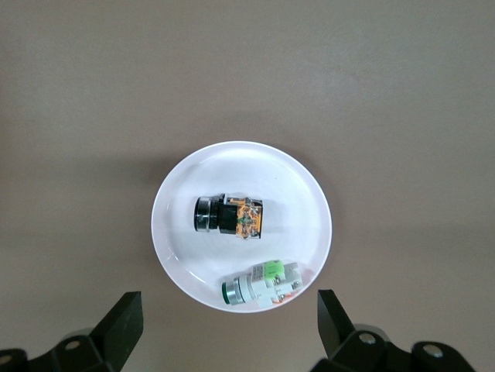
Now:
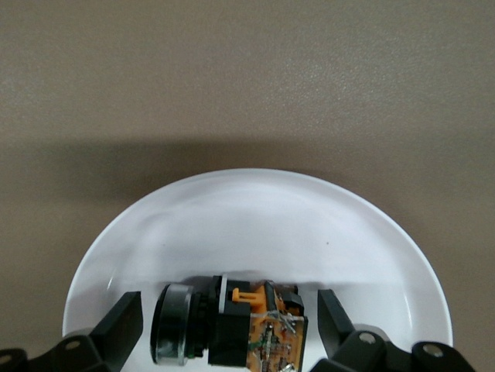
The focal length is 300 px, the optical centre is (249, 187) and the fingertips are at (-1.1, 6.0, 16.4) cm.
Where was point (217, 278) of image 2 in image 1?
[223, 194]
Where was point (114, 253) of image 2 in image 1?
[174, 185]
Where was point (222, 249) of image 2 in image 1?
[225, 182]
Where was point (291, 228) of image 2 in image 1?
[258, 171]
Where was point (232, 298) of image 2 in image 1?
[230, 201]
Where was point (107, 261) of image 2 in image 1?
[170, 189]
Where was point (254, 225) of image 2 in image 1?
[241, 169]
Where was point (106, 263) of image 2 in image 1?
[170, 189]
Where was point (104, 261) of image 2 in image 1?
[169, 189]
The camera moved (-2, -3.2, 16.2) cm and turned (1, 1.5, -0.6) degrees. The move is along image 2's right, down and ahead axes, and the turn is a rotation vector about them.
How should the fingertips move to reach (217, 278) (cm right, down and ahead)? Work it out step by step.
In image 1: (223, 194)
Lens distortion: small
Corrected for the turn = (223, 194) rotated by (-1, -1.5, 0.6) degrees = (215, 199)
Parallax in y = 199 - 278 = -79 px
Pixels from centre = 199 - 187 = 12 px
Depth = (focal length × move down - pixels from centre × move ahead) / parallax = (300 × (-3.2) - 12 × 16.2) / (-79) = (-960 - 194.4) / (-79) = -1154.4 / (-79) = 14.6 cm
Right of the camera = (x - centre x) × depth / focal length = (217 - 249) × 14.6 / 300 = -1.6 cm
Down from the camera = (y - centre y) × depth / focal length = (278 - 187) × 14.6 / 300 = 4.4 cm
From the fingertips = (right, down, depth) - fingertips = (-1.6, 4.4, 14.6) - (-1.1, 6.0, 16.4) = (-0.5, -1.6, -1.8) cm
Between the fingers? maybe
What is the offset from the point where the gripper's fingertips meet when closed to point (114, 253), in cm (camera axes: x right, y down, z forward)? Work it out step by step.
In image 1: (174, 185)
Lens distortion: small
Corrected for the turn = (174, 185) rotated by (-1, -1.5, 0.6) degrees = (166, 189)
Parallax in y = 189 - 253 = -64 px
Pixels from centre = 189 - 187 = 2 px
Depth = (focal length × move down - pixels from centre × move ahead) / parallax = (300 × (-3.2) - 2 × 16.2) / (-64) = (-960 - 32.4) / (-64) = -992.4 / (-64) = 15.5 cm
Right of the camera = (x - centre x) × depth / focal length = (114 - 249) × 15.5 / 300 = -7.0 cm
Down from the camera = (y - centre y) × depth / focal length = (253 - 187) × 15.5 / 300 = 3.4 cm
From the fingertips = (right, down, depth) - fingertips = (-7.0, 3.4, 15.5) - (-1.1, 6.0, 16.4) = (-5.9, -2.6, -0.9) cm
Between the fingers? no
